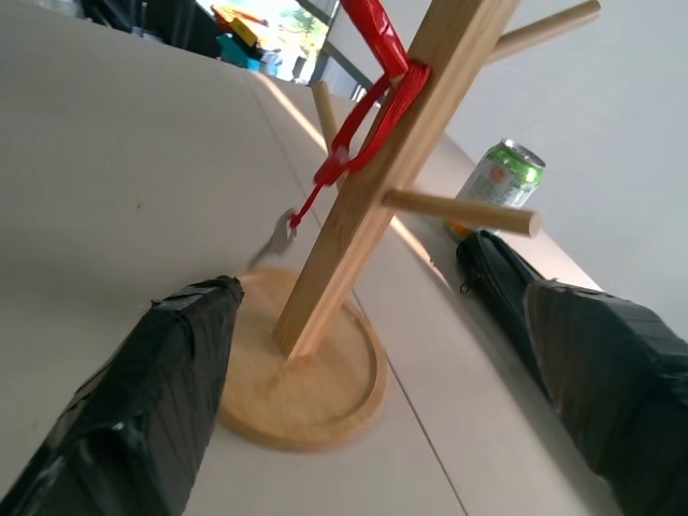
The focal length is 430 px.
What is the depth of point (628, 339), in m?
0.069
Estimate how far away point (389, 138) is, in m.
0.176
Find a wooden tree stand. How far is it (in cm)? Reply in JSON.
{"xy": [306, 376], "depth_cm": 24.7}
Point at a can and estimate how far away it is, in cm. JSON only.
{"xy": [505, 177], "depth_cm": 45.9}
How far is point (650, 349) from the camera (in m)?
0.065
